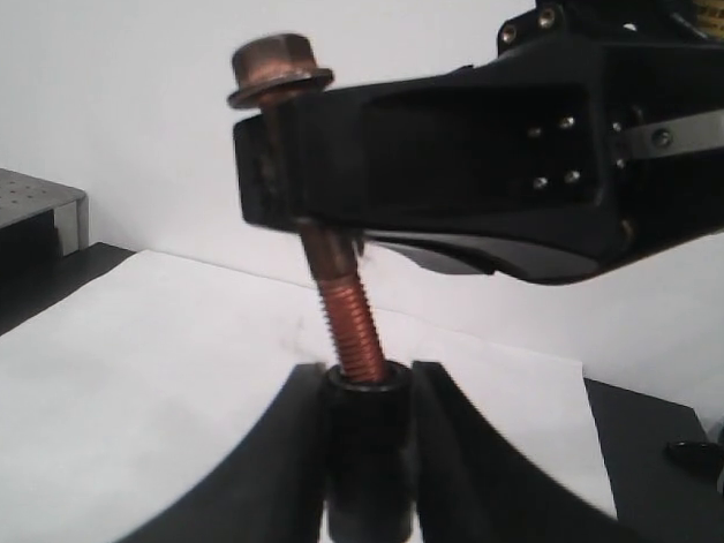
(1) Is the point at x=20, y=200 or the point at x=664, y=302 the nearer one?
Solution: Looks like the point at x=664, y=302.
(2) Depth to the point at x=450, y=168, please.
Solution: 11.9 cm.
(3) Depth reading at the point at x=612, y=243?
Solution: Approximately 13.2 cm.
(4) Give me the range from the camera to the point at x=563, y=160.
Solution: Maybe 13.1 cm.
